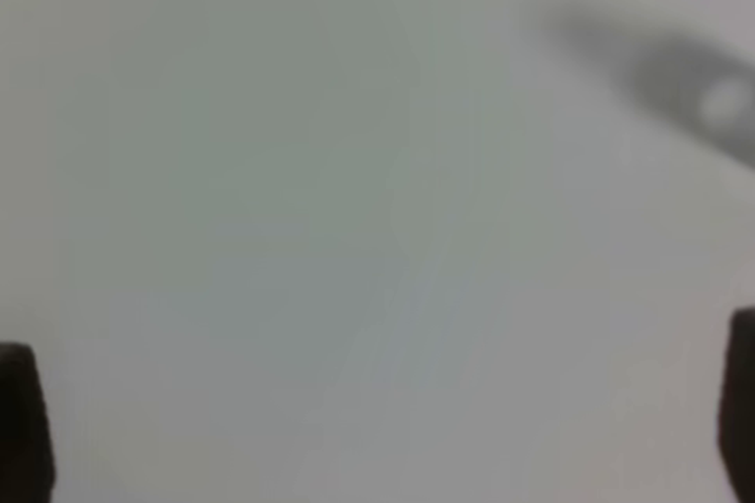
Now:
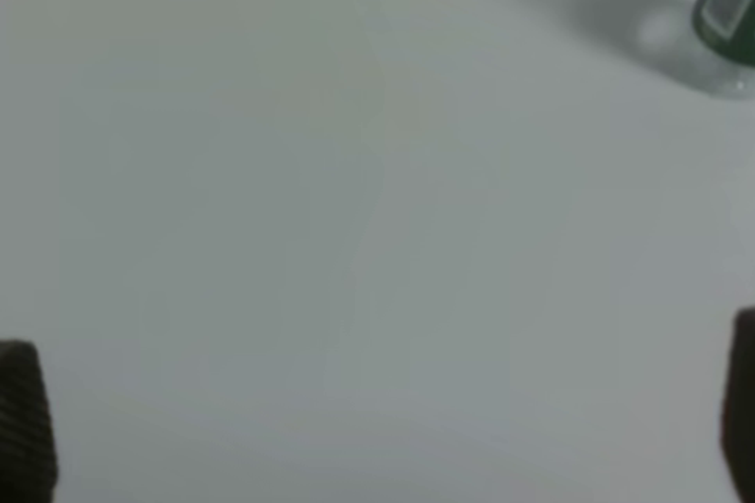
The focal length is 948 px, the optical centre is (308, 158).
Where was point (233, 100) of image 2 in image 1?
[277, 180]
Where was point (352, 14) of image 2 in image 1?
[401, 83]
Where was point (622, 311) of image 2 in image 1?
[674, 430]
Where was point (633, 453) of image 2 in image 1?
out of view
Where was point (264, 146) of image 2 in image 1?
[308, 232]
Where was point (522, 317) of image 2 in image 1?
[569, 435]
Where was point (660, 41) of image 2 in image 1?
[723, 116]
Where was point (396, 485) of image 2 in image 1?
out of view
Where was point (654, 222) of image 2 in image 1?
[710, 328]
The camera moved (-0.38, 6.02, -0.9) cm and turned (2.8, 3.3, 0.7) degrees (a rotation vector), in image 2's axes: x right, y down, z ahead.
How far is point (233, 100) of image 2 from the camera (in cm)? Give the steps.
Match in image 1: (277, 180)
Lens distortion: small
With the camera's turn undone = (277, 180) rotated by (-2.8, -3.3, -0.7) degrees = (223, 227)
Parallax in y = 227 - 100 = 127 px
Pixels from centre = 227 - 158 = 69 px
Depth = (focal length * move down - pixels from centre * move ahead) / parallax = (948 * 6.02 - 69 * (-0.9)) / 127 = (5706.96 - (-62.1)) / 127 = 5769.06 / 127 = 45.4 cm
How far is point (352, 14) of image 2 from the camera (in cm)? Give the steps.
Match in image 1: (401, 83)
Lens distortion: small
With the camera's turn undone = (401, 83) rotated by (-2.8, -3.3, -0.7) degrees = (345, 129)
Parallax in y = 129 - 14 = 115 px
Pixels from centre = 129 - 158 = -29 px
Depth = (focal length * move down - pixels from centre * move ahead) / parallax = (948 * 6.02 - (-29) * (-0.9)) / 115 = (5706.96 - 26.1) / 115 = 5680.86 / 115 = 49.4 cm
